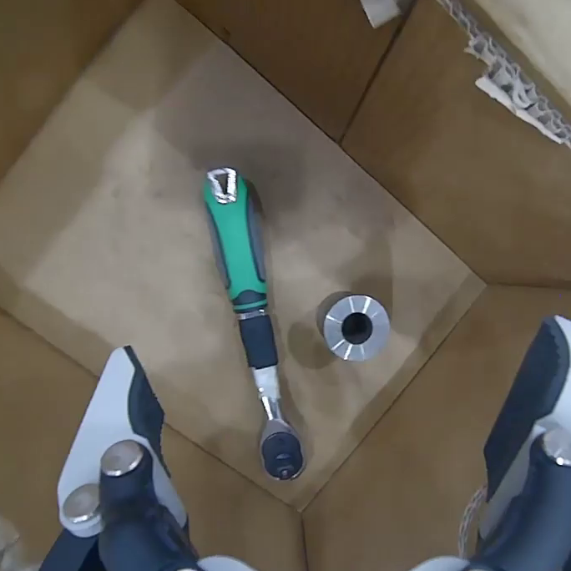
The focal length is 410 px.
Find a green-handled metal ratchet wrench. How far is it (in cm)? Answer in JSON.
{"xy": [235, 232], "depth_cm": 24.2}
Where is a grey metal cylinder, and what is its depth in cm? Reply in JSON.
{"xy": [354, 326], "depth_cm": 25.5}
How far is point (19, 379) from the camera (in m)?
0.214
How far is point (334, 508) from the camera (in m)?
0.270
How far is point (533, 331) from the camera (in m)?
0.217
